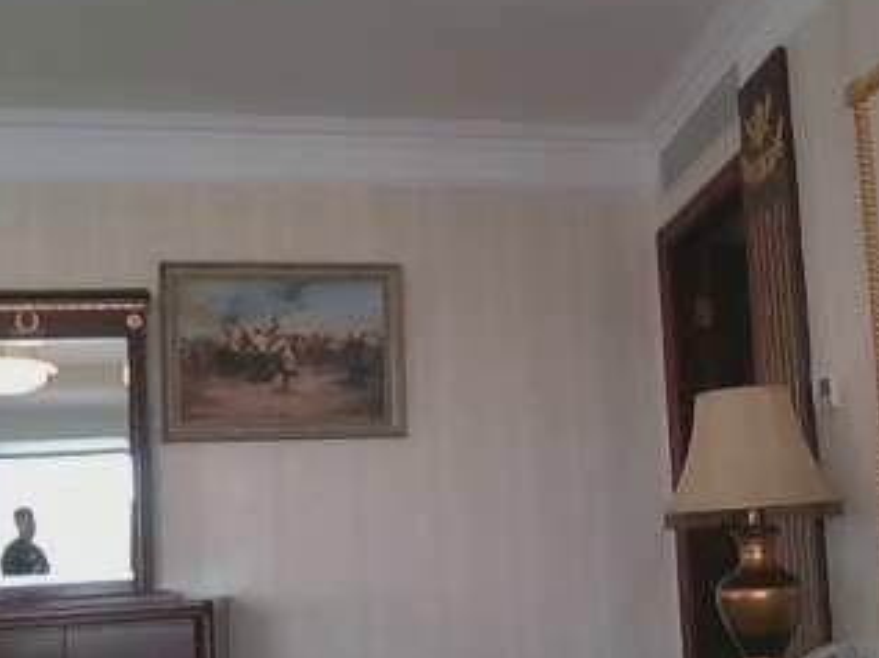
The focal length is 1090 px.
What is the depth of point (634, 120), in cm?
392.0
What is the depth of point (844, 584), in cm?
263.9
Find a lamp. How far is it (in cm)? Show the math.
Position in the image: (750, 468)
Edges: (703, 392), (798, 616)
Size in pixels = sqrt((798 - 703)^2 + (616 - 392)^2) = 243 px
Physical size: about 57.9 cm
Depth = focal length * physical size / size in pixels = 1090 * 57.9 / 243 = 259.7 cm
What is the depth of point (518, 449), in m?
3.797
